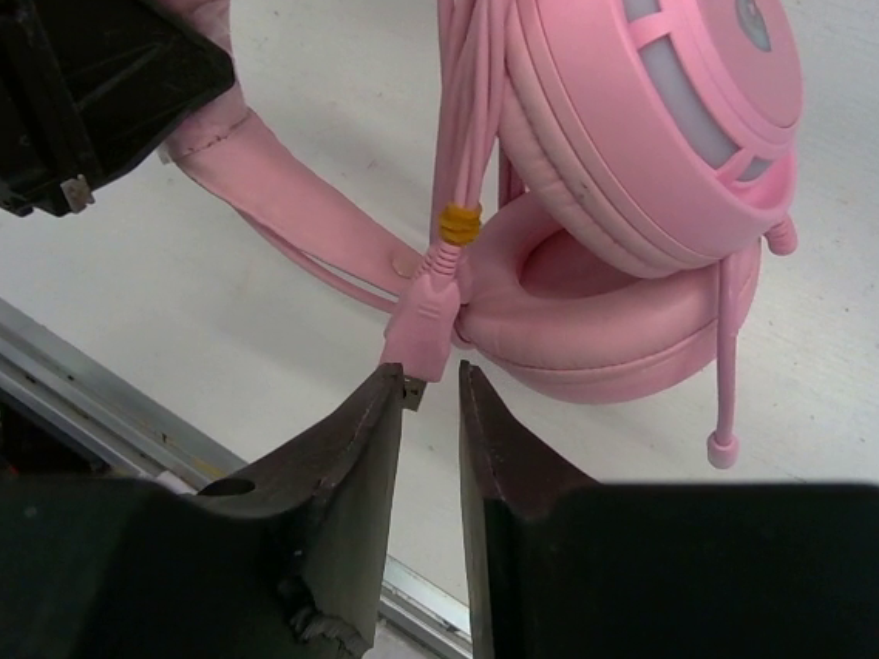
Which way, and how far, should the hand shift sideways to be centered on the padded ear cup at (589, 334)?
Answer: Right: 1.8 inches
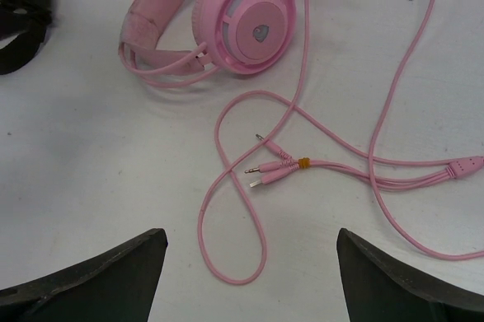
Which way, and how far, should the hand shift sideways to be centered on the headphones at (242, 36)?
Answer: Left: 0.6 inches
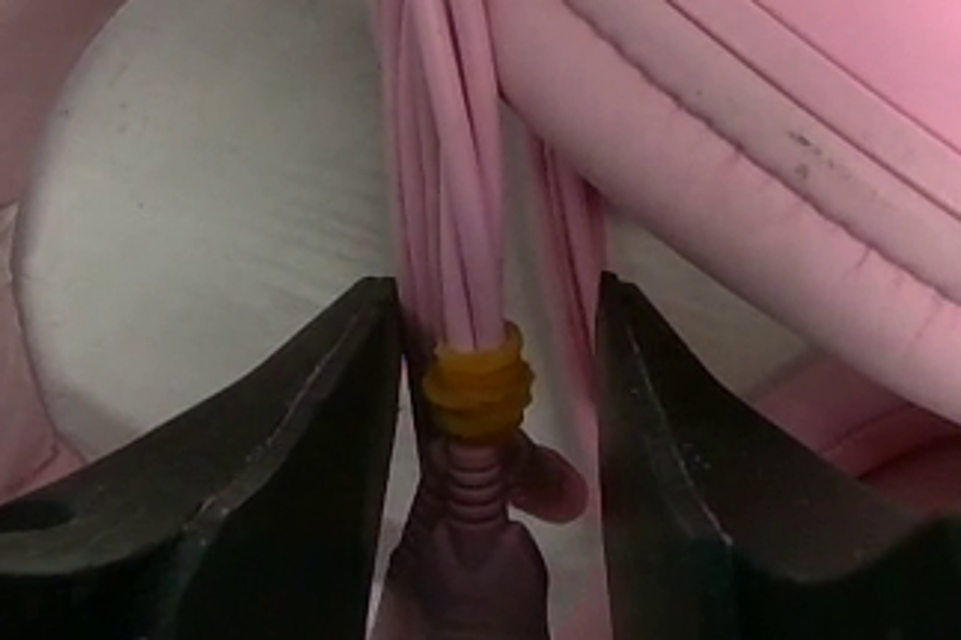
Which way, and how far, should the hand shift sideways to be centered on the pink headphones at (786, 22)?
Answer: Right: 1.0 inches
